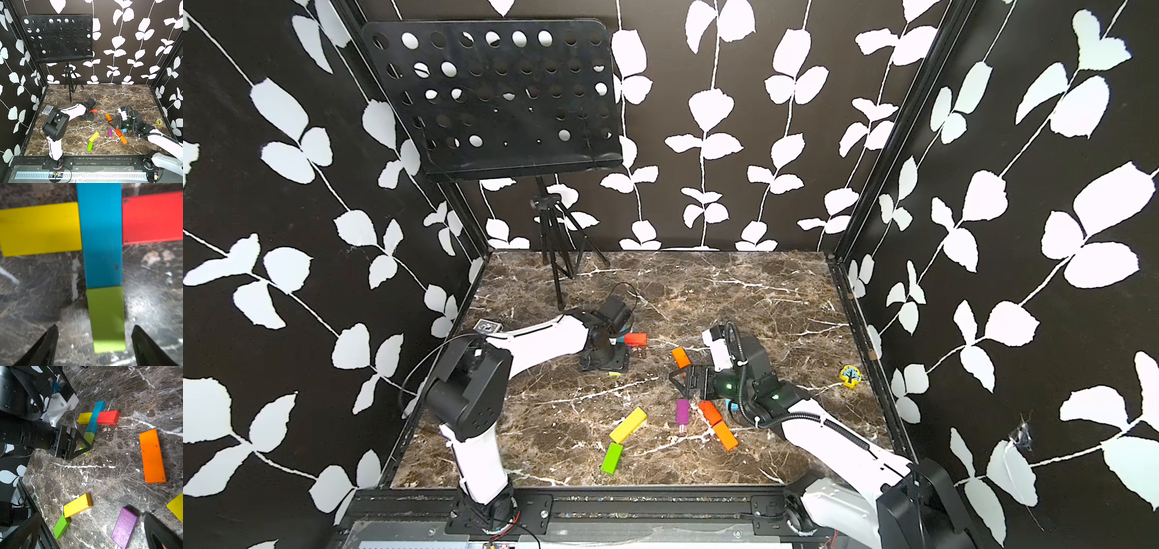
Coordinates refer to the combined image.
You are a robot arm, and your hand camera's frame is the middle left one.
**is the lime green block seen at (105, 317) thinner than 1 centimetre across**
no

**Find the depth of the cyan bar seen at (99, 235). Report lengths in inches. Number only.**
2.9

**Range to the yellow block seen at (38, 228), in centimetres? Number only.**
7.3

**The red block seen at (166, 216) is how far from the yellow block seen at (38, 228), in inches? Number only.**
3.5

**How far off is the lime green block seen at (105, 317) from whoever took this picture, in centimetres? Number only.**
8.8

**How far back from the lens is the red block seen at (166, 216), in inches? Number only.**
2.8

